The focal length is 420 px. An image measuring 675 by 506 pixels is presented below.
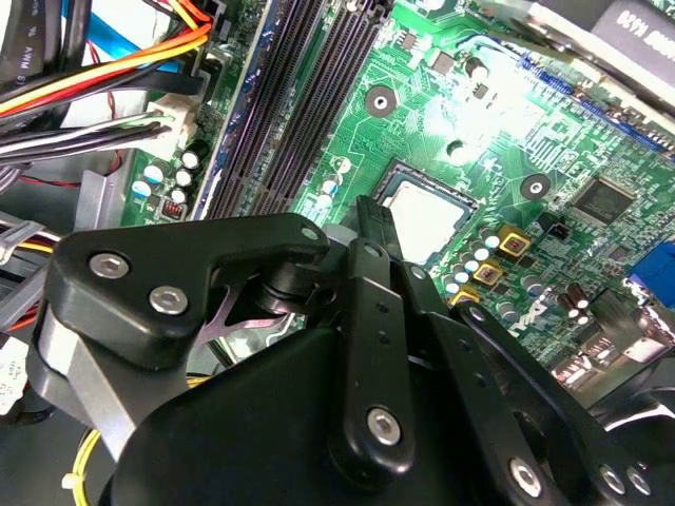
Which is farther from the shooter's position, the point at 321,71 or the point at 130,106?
the point at 130,106

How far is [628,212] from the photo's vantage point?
18.1 cm

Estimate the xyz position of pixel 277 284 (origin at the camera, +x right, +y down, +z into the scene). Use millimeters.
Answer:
(-15, 9, 111)

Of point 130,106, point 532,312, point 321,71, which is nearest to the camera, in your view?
point 321,71

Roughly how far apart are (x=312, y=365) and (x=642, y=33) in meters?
0.091

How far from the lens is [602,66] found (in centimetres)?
8.7

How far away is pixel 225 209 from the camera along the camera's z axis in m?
0.182

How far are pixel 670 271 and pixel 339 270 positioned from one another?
15.7 centimetres

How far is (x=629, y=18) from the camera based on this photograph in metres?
0.081

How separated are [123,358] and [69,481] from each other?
0.508 feet

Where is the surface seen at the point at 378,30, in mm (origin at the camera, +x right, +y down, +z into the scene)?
(14, -75, 140)

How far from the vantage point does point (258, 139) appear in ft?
0.540

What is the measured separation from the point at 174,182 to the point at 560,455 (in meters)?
0.167

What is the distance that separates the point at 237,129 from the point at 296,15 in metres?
0.044

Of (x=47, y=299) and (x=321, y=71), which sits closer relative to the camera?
(x=47, y=299)

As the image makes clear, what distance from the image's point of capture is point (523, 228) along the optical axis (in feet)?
0.614

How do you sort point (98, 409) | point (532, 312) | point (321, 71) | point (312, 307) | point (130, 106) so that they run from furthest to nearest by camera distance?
point (532, 312)
point (130, 106)
point (321, 71)
point (312, 307)
point (98, 409)

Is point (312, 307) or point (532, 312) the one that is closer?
point (312, 307)

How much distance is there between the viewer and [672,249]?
0.184m

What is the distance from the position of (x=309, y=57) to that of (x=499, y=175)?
9.0cm

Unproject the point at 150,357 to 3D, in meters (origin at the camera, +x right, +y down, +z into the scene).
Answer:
(-0.031, 0.018, 0.069)

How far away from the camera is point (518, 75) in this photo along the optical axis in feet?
0.500

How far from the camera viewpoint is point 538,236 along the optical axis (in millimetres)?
189
